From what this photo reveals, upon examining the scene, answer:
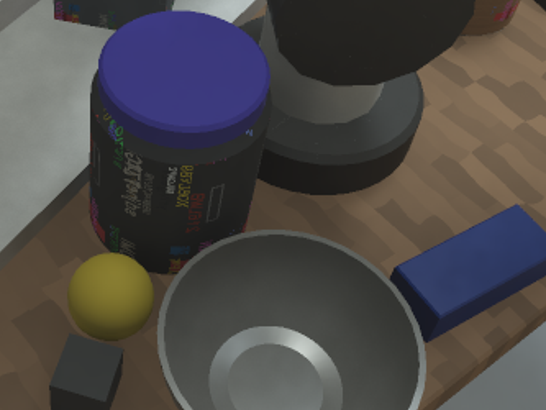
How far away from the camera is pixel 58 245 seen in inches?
19.95

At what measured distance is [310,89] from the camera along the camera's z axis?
522 mm

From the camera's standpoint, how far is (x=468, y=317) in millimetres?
515

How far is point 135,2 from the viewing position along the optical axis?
22.45 inches

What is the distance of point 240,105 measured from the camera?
429 mm

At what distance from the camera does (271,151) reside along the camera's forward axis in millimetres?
529

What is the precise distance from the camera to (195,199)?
0.451 metres

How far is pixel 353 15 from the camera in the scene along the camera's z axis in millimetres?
457
